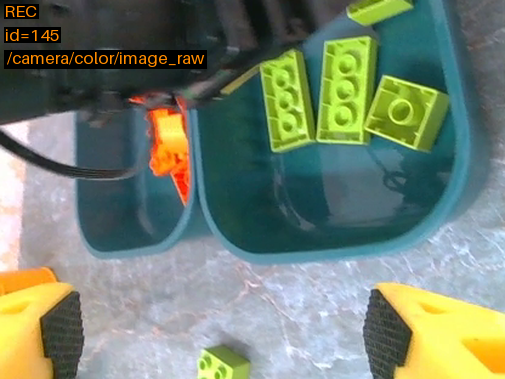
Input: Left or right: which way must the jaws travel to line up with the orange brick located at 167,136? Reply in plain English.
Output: To bring the tool in line with the orange brick located at 167,136, nudge it left.
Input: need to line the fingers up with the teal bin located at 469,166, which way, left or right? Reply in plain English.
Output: In the photo, the teal bin located at 469,166 is found to the right of the gripper.
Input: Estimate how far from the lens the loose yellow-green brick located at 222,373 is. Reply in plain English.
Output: Relative to the camera, the loose yellow-green brick located at 222,373 sits at a depth of 32.5 centimeters.
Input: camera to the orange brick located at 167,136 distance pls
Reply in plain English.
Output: The range from the camera to the orange brick located at 167,136 is 38.8 centimeters.
